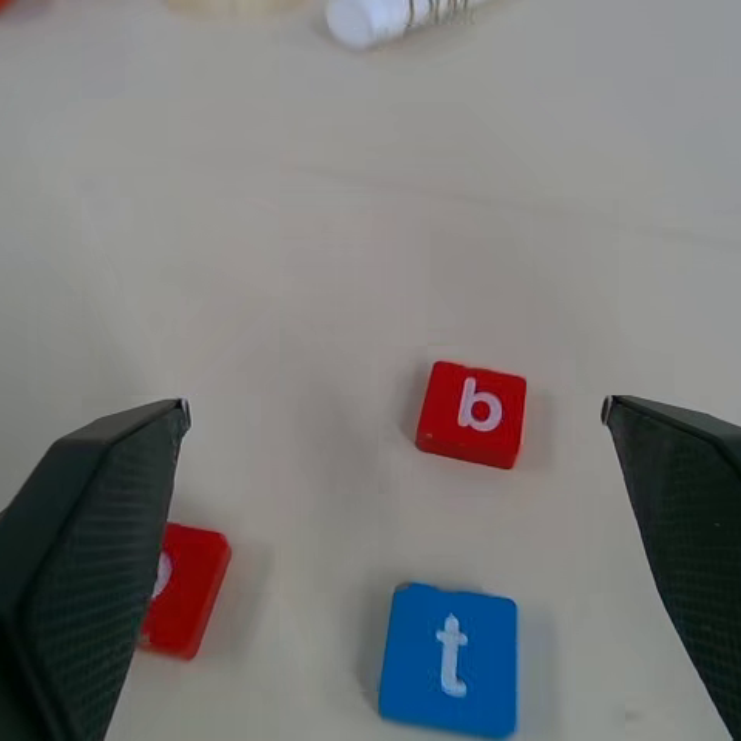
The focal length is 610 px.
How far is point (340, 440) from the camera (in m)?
0.193
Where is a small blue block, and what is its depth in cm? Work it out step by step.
Position in the image: (451, 647)
Endpoints: (387, 651), (516, 669)
Apparent span = √((516 − 387)² + (669 − 651)²) = 130 px
Real span ≈ 3.1 cm
Depth = focal length × real span ÷ apparent span = 610 × 3.1 ÷ 130 = 14.5 cm
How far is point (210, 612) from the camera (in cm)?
15.8
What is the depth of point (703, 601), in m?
0.075
